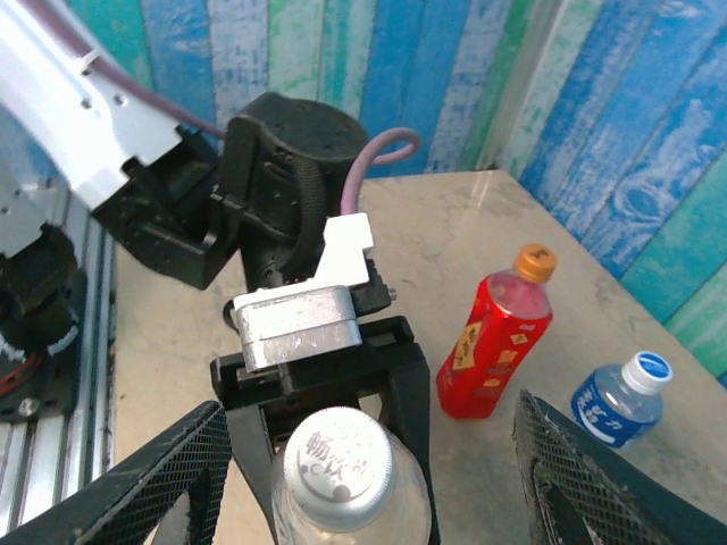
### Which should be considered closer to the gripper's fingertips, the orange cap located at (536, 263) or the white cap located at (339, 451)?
white cap

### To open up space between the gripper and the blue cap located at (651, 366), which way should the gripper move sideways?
left

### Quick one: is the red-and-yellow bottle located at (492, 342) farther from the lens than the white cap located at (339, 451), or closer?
farther

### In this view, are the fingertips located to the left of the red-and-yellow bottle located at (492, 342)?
Yes

